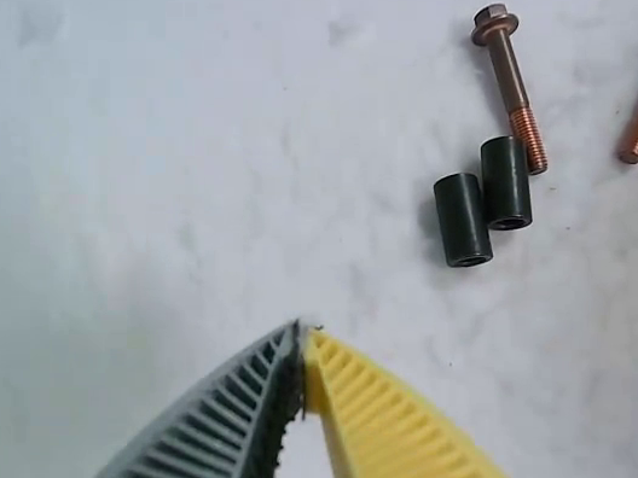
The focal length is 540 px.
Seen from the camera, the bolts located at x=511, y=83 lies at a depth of 225 mm.
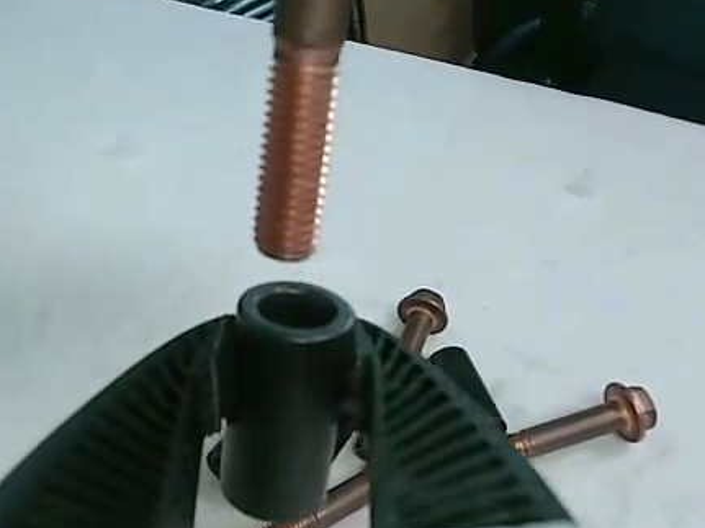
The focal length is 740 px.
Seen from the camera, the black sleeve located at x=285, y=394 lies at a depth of 125 mm.
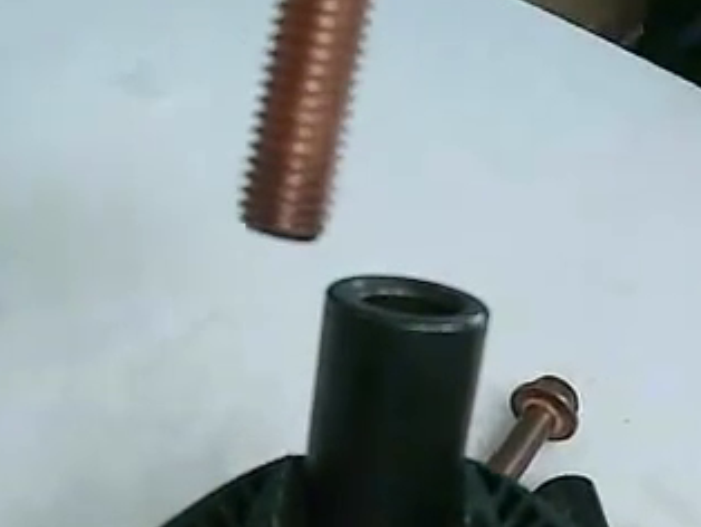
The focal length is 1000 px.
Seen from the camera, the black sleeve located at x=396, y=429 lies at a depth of 108 mm.
